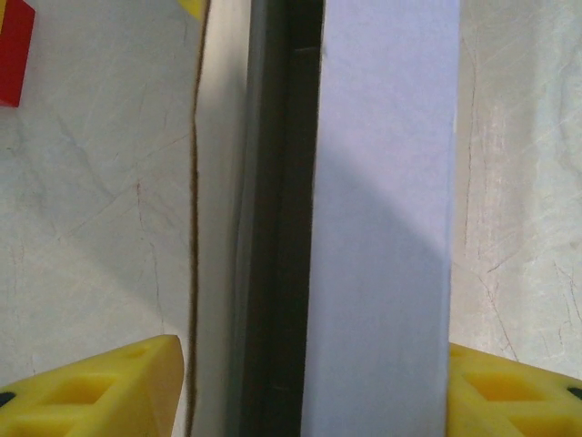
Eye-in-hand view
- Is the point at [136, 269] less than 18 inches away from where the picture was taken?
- Yes
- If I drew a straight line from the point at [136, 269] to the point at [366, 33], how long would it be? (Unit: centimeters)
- Roughly 18.4 centimeters
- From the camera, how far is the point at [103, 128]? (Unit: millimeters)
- Roughly 214 millimeters
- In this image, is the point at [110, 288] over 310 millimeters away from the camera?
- No
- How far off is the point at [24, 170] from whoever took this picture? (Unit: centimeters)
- Roughly 21.7 centimeters
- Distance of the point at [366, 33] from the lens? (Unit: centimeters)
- Roughly 6.5 centimeters
